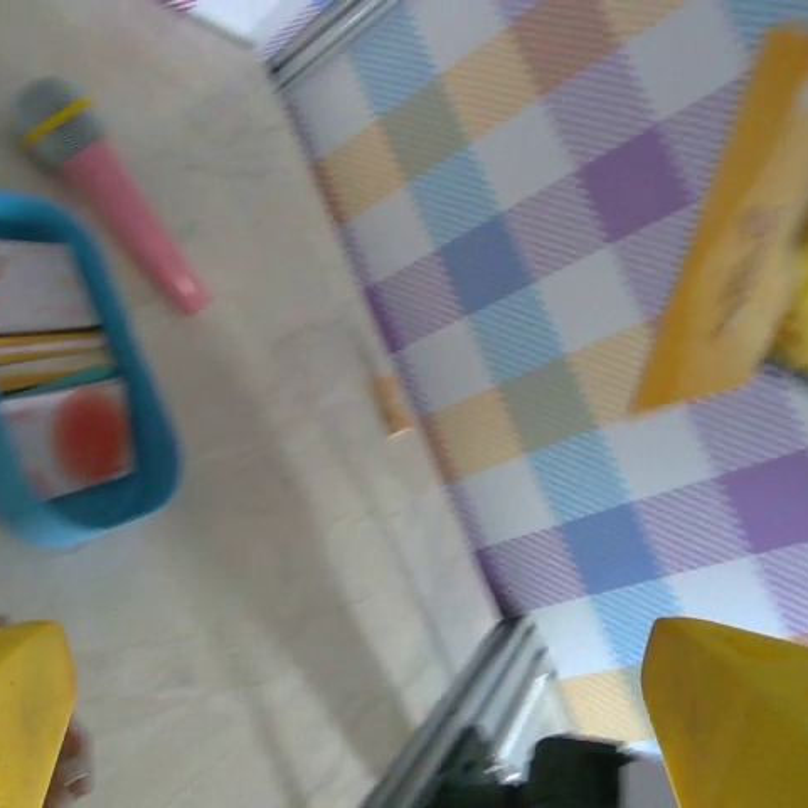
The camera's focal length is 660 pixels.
Operator question: is the pink stick to the gripper's left in this view?
Answer: Yes.
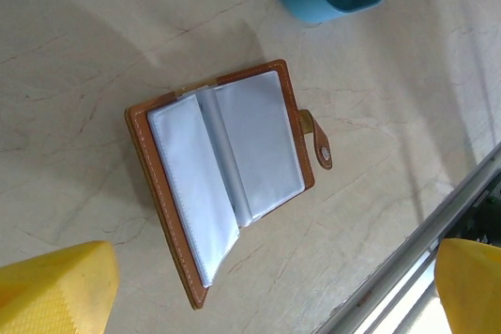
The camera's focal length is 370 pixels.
Operator question: is the card holder at 223,179 to the gripper's left in this view?
Answer: Yes.
